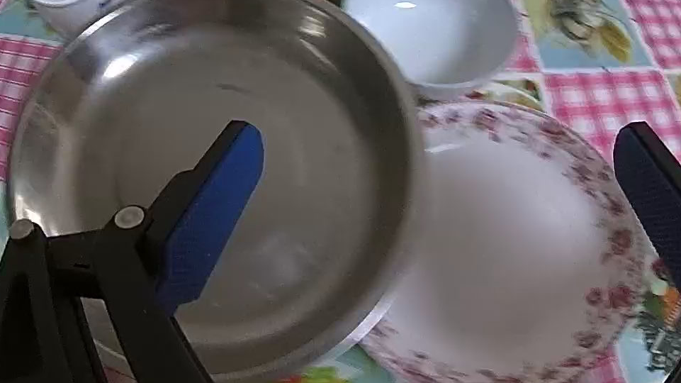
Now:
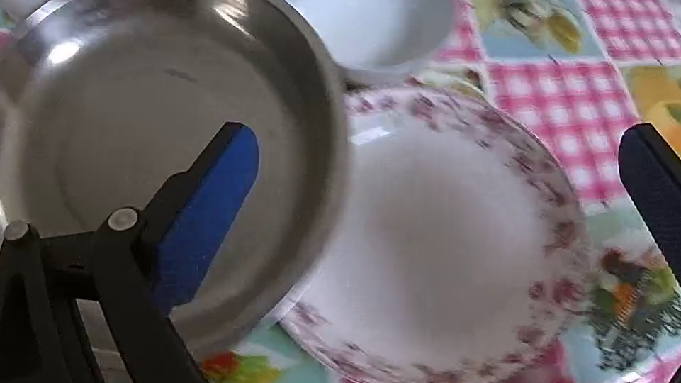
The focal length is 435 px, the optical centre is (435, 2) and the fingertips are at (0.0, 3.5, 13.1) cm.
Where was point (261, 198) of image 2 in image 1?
[332, 214]
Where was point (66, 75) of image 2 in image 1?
[120, 90]
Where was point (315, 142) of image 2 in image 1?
[388, 158]
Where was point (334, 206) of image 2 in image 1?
[413, 223]
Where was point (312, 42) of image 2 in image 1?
[380, 58]
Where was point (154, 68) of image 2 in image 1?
[209, 82]
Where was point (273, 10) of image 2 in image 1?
[338, 25]
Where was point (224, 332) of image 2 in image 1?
[301, 352]
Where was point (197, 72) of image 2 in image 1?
[255, 86]
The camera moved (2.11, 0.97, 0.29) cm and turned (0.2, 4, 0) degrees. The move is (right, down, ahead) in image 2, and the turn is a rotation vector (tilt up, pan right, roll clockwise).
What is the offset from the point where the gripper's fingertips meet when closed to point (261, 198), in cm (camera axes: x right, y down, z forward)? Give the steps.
Same point in image 1: (332, 214)
Lens distortion: too large to triangulate
Estimated depth ~ 18.6 cm
Right of the camera ~ -8.6 cm
Down from the camera ~ 9.6 cm
Offset = (right, down, depth) - fingertips = (-8.6, 9.6, 18.6) - (0.0, 3.5, 13.1) = (-8.6, 6.1, 5.5) cm
Between the fingers? no
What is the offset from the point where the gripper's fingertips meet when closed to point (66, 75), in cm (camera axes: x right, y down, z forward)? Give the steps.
Same point in image 1: (120, 90)
Lens distortion: too large to triangulate
Estimated depth ~ 19.1 cm
Right of the camera ~ -22.6 cm
Down from the camera ~ 4.4 cm
Offset = (right, down, depth) - fingertips = (-22.6, 4.4, 19.1) - (0.0, 3.5, 13.1) = (-22.6, 0.9, 6.0) cm
Between the fingers? no
